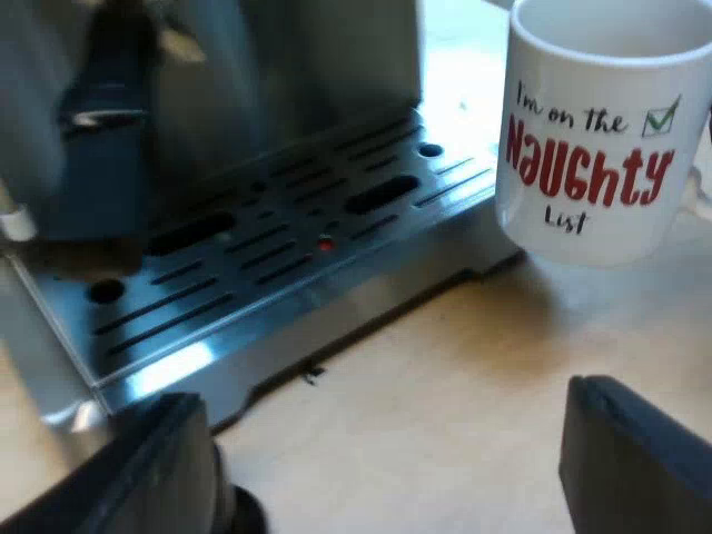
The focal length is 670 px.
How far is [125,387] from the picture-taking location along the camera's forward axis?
29.4 cm

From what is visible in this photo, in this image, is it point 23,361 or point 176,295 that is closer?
point 23,361

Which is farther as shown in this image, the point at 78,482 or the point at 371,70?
the point at 371,70

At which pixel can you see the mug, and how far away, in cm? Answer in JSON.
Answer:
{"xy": [601, 134], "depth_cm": 25.8}

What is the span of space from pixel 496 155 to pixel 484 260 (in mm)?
73

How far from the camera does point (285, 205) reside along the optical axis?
393 mm

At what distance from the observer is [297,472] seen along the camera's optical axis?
12.96 inches

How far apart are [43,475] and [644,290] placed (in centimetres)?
35.9

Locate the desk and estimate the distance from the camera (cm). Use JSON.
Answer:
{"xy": [445, 412], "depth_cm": 35.8}

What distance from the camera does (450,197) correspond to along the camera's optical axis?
1.317 ft

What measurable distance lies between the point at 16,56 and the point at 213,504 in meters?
0.255

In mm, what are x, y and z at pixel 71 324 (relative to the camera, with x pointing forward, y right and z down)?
(319, -138, 19)

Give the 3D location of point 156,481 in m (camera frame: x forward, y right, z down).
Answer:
(0.093, -0.029, 0.027)

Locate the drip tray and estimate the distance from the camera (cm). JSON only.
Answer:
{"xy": [278, 245], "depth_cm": 36.7}

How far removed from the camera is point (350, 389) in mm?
366

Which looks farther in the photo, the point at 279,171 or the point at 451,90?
the point at 451,90

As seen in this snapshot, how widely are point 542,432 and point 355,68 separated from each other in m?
0.253

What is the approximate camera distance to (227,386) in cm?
32.4

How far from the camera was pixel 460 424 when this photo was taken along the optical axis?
0.353 m

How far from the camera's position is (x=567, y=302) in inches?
16.67
